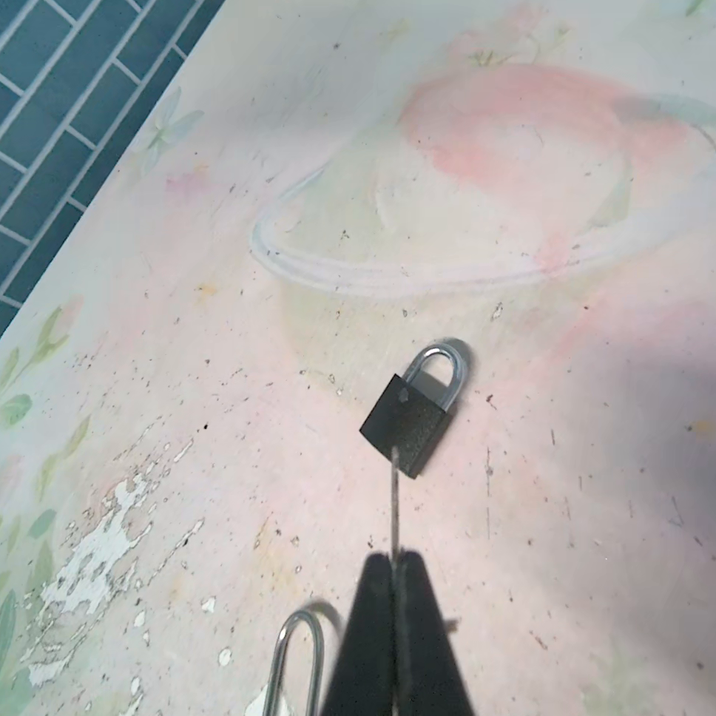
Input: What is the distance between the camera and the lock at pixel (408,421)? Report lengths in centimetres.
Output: It's roughly 20.5 centimetres from the lens.
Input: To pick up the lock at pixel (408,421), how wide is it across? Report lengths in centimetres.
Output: Probably around 3.1 centimetres.
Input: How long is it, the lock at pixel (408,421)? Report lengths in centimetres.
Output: Looks like 5.2 centimetres.
